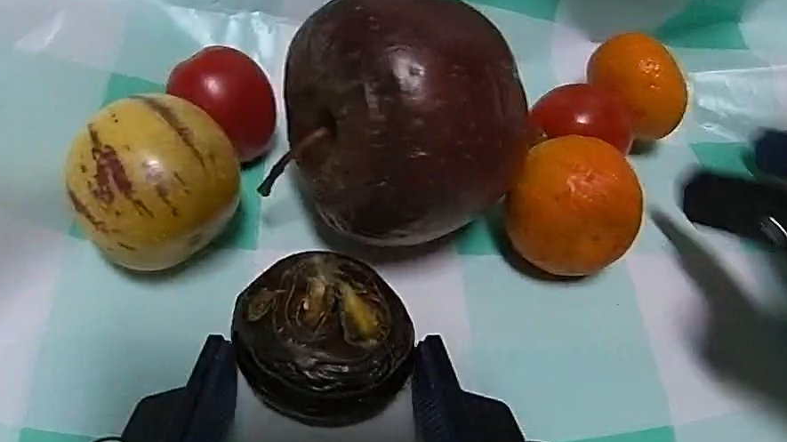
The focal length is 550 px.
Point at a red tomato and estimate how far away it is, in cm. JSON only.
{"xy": [220, 79], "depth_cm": 15.2}
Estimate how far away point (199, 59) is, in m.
0.154
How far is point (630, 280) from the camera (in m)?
0.148
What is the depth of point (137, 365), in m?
0.126
